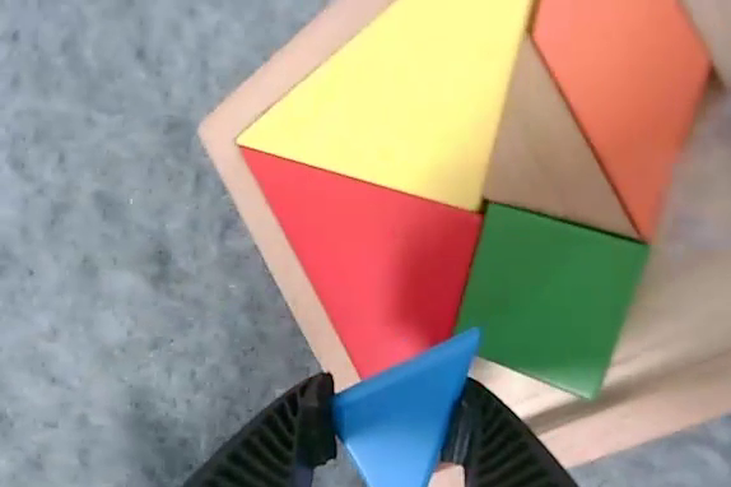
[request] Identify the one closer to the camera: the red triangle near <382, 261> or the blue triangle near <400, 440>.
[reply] Closer: the blue triangle
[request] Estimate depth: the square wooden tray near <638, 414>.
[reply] Somewhere near 12.5 cm.
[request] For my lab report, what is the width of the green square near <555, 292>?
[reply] I'd estimate 3.5 cm.
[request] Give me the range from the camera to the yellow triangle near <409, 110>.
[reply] 13.1 cm, roughly.
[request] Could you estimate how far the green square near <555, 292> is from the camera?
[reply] Looks like 12.6 cm.
